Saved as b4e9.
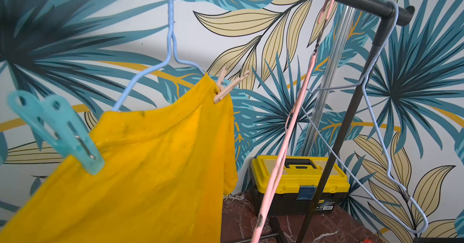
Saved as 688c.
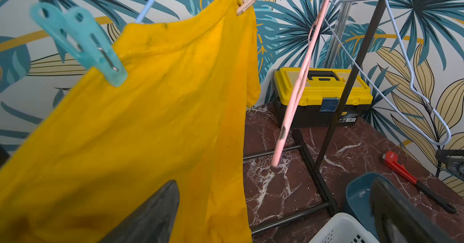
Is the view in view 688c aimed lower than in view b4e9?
Yes.
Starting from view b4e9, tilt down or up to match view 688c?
Down.
